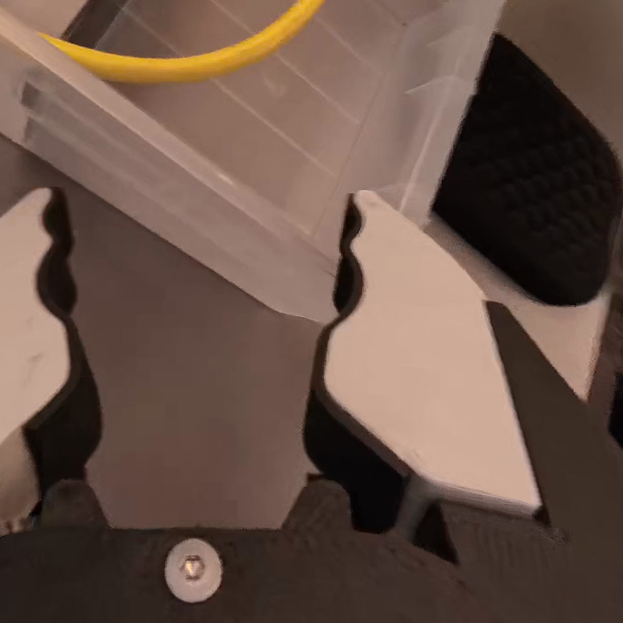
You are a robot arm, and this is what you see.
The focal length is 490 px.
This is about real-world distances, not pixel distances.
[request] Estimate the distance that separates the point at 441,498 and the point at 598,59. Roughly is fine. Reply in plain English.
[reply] That's roughly 0.44 metres.
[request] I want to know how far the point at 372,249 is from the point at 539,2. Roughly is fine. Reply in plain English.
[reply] Straight line: 0.36 metres.
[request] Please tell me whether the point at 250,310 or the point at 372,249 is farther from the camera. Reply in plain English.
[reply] Probably the point at 250,310.
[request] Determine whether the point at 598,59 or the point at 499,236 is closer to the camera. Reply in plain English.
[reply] The point at 499,236, it seems.
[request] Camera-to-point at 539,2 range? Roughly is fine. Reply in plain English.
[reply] I'd estimate 0.36 metres.
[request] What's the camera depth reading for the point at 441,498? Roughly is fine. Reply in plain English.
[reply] 0.07 metres, roughly.
